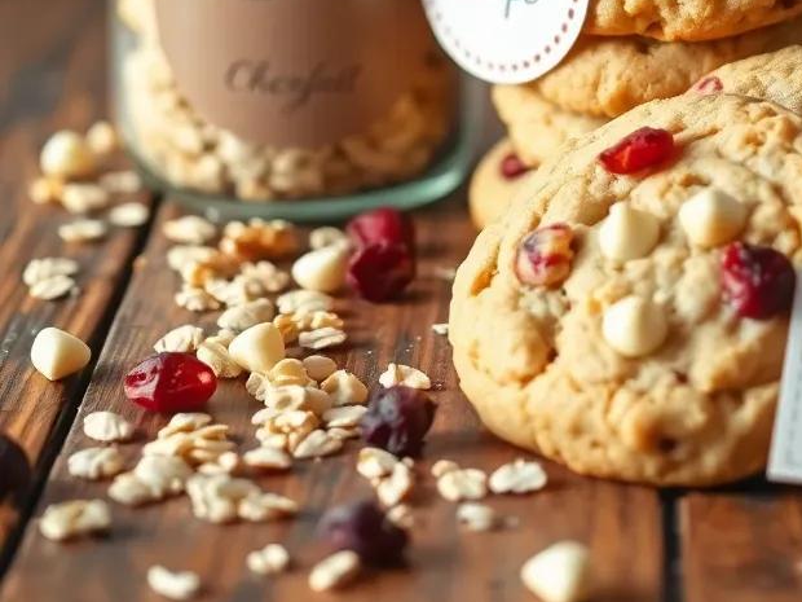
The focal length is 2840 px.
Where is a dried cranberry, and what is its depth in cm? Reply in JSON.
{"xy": [170, 383], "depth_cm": 53.7}
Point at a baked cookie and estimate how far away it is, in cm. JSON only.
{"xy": [661, 286], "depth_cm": 50.5}
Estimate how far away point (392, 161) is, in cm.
62.9
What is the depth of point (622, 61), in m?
0.569
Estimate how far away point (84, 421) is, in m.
0.533
